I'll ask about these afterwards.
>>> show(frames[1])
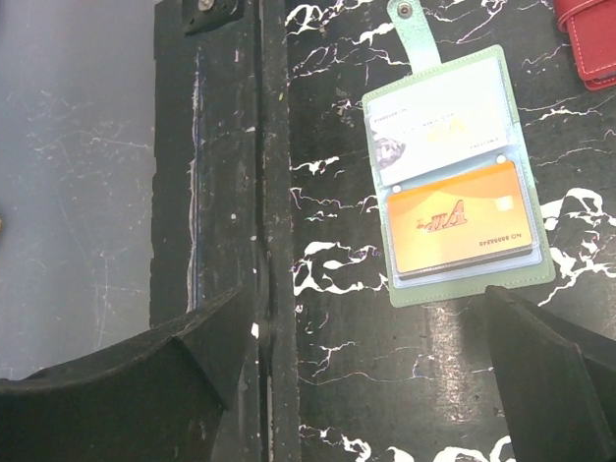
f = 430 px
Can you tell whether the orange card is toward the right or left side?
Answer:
Right.
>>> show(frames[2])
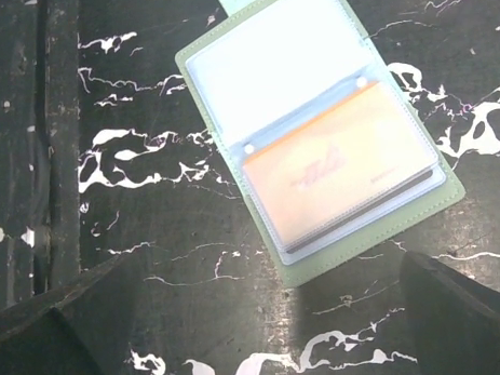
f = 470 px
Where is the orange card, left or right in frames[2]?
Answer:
Right.
